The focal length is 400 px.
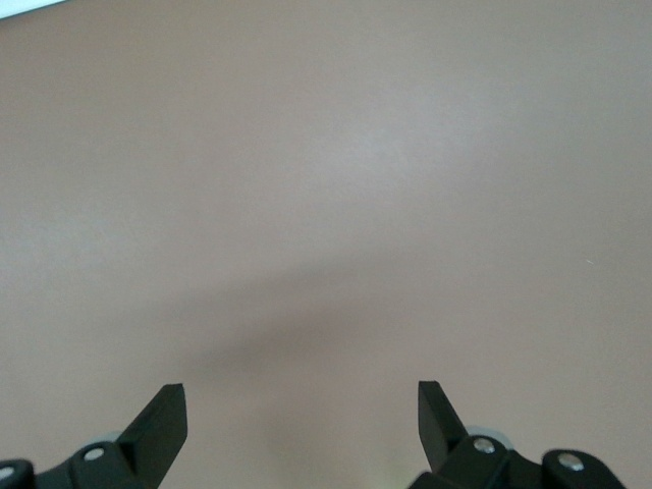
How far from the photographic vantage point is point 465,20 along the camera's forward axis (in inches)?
22.83

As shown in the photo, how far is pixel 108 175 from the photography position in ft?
2.064

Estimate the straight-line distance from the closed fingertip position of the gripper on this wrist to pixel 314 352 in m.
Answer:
0.493

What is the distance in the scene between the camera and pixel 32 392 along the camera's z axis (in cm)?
66.6

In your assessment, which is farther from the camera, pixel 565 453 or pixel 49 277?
pixel 49 277

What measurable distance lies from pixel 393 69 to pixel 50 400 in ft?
2.575

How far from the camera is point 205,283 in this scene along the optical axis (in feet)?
2.100

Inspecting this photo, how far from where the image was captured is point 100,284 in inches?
25.41

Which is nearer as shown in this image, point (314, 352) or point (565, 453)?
point (565, 453)

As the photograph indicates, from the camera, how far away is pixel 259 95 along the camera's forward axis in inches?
23.85

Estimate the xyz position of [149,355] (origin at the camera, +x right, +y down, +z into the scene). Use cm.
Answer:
(-29.9, 18.2, 65.5)

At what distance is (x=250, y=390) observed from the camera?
655 mm

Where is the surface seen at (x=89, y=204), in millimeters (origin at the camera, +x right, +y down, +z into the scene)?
(-389, -68, 636)

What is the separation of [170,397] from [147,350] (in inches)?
23.10

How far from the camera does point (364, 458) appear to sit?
660 mm

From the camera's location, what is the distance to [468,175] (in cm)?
60.2

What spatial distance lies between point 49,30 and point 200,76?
0.823 feet

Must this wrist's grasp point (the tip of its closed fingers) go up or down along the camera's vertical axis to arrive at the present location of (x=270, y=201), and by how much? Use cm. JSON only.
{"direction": "up", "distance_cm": 13.1}

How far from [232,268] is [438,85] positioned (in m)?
0.426

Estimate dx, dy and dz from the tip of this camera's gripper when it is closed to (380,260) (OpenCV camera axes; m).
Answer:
(0.093, -0.037, 0.459)

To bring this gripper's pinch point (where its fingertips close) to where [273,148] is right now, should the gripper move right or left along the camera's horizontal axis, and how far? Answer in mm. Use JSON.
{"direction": "left", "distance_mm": 75}

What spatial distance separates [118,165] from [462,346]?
62.2cm

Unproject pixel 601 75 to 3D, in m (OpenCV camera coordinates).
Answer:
(0.399, -0.249, 0.571)

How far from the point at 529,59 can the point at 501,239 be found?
0.269 m
